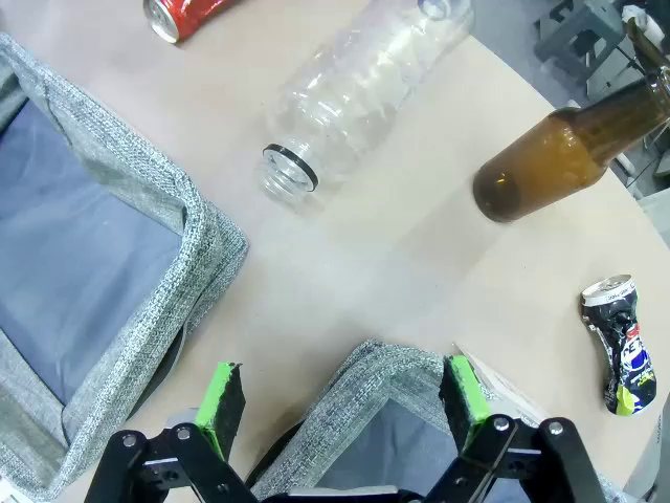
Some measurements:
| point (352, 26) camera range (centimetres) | 24.5 |
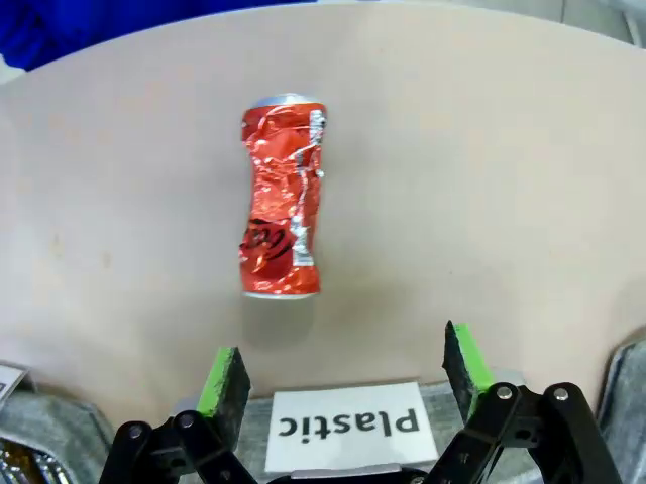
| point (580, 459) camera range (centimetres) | 6.3 |
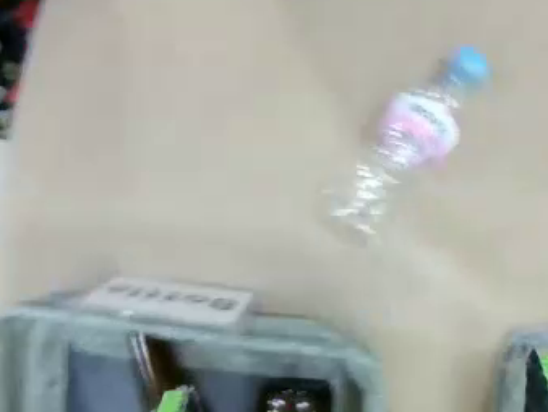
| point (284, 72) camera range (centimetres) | 47.3 |
